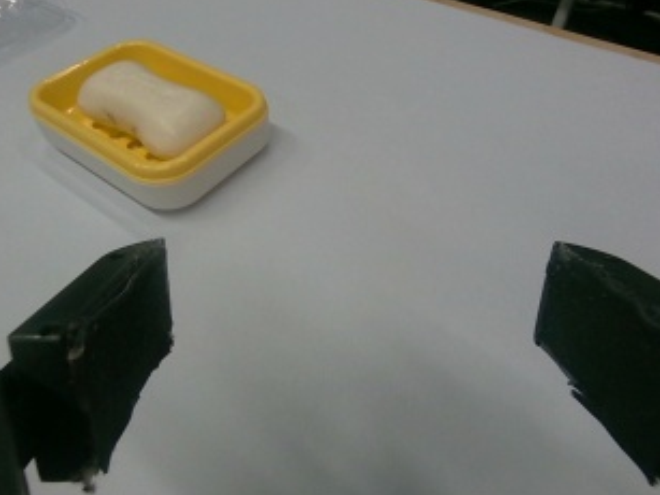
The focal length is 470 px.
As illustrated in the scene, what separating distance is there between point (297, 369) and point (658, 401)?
0.151 meters

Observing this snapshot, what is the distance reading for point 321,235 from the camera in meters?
0.251

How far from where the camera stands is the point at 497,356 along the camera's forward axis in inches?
8.26

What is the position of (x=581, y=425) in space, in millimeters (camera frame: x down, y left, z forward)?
(71, -101, 192)

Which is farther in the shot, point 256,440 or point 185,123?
point 185,123

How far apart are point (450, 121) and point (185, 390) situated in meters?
0.240

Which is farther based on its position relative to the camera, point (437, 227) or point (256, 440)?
point (437, 227)

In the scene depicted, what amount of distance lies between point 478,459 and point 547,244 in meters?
0.124

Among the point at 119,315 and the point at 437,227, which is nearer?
the point at 119,315

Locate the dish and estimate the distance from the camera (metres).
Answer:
[177,186], 0.234 metres

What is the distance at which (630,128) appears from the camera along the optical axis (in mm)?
321

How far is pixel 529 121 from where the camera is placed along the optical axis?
12.70 inches

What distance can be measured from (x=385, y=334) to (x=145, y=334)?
0.492ft

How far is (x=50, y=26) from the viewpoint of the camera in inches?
15.56

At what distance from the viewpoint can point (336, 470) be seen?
0.580 ft

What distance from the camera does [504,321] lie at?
0.221 metres

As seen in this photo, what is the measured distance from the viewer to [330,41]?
1.273 ft

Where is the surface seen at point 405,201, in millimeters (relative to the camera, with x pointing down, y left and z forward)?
(-26, -43, 270)
